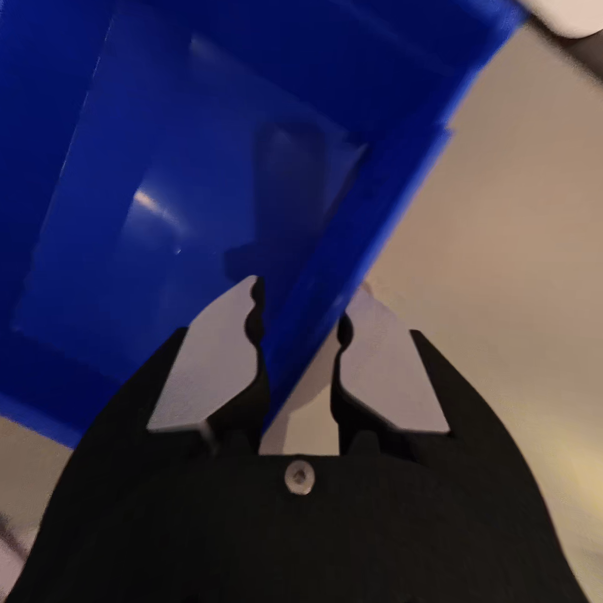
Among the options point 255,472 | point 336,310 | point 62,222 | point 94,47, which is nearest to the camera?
point 255,472

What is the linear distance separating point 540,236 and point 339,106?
0.169 meters

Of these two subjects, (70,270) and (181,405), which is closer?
(181,405)

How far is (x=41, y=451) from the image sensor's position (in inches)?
9.32

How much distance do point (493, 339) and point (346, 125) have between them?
0.635 ft

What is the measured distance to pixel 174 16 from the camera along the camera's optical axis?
0.159 meters

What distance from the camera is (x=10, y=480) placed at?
0.806ft

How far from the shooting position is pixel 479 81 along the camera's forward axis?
0.540 feet

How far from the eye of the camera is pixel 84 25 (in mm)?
151

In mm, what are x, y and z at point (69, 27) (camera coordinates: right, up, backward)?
(-133, 157, -145)

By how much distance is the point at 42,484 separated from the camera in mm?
246

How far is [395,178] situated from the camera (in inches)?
3.94

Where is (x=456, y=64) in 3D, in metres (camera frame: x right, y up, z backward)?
(0.057, 0.087, -0.092)

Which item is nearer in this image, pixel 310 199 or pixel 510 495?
pixel 510 495

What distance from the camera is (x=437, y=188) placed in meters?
0.179

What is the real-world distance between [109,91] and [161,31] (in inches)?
2.00

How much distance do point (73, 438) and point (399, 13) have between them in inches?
11.20
